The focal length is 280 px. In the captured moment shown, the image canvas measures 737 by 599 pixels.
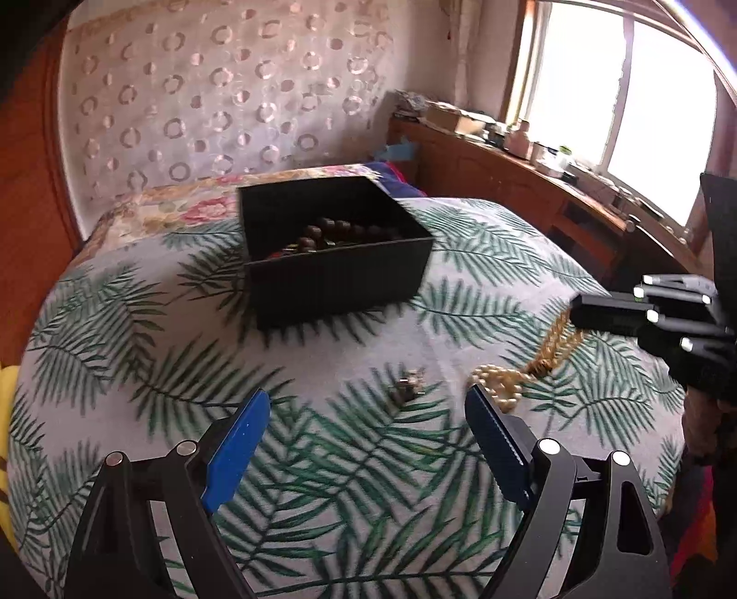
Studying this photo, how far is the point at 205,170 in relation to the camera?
152.5cm

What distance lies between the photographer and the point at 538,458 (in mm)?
63

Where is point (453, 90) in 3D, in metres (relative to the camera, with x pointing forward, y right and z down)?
(1.515, 0.622, -1.622)

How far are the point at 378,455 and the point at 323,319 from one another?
10.0 cm

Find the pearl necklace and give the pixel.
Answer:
[543,366]

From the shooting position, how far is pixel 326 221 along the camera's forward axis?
8.52 inches

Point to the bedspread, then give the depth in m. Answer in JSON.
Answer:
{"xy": [138, 332], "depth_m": 0.162}

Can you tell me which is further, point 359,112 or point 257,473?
point 359,112

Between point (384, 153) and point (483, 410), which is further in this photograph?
point (384, 153)

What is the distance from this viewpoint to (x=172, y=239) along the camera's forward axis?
250 millimetres

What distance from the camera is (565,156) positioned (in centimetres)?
110.8

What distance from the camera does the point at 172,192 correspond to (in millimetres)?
965

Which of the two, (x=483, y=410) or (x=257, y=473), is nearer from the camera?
(x=483, y=410)

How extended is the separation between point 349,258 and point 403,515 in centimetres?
14.5

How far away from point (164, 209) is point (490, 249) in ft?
3.825

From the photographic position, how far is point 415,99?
1.634m

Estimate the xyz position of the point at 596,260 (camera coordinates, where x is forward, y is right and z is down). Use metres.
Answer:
(0.918, 0.991, -0.233)

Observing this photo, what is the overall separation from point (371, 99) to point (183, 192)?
150.6 centimetres

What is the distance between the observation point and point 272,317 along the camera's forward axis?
175mm
